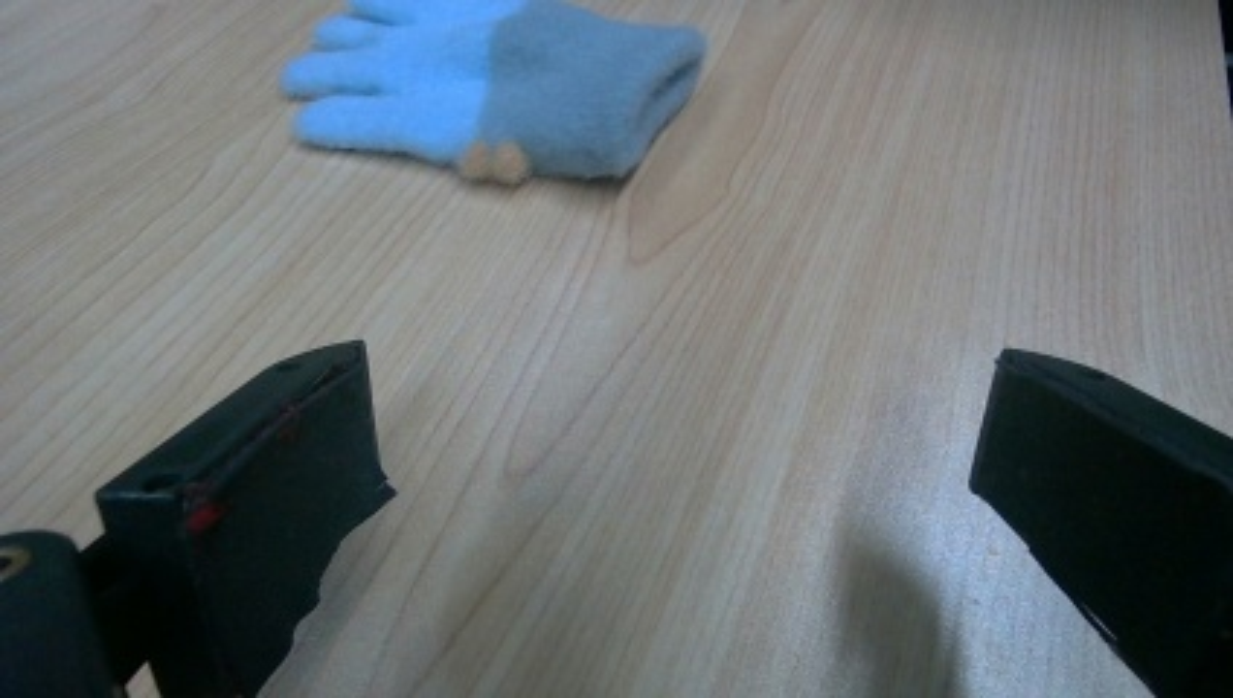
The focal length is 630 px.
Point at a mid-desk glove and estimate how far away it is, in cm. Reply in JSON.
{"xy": [510, 88], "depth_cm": 17.0}
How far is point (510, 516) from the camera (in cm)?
11.6
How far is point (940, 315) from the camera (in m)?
0.136
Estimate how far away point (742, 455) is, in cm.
12.1
